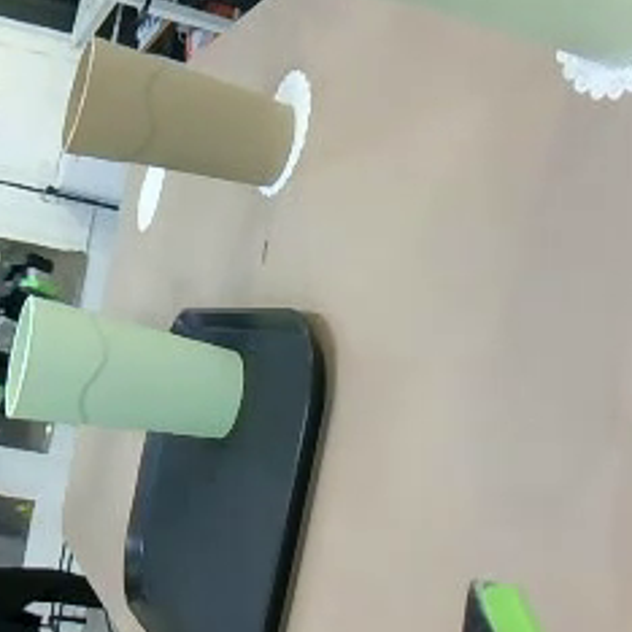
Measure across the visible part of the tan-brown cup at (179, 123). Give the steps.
Actual size ≈ 7.1 cm
Endpoints: (171, 167), (191, 69)
Size in the image = √((191 - 171)² + (167 - 69)²) = 100 px
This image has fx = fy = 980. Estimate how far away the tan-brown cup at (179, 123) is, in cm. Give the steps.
Depth = focal length · actual size / size in the image = 980 · 7.1 / 100 = 69.6 cm
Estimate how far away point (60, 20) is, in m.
4.516
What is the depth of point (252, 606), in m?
0.593
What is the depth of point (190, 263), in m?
0.890
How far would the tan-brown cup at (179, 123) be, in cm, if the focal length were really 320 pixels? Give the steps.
Depth = focal length · actual size / size in the image = 320 · 7.1 / 100 = 22.7 cm
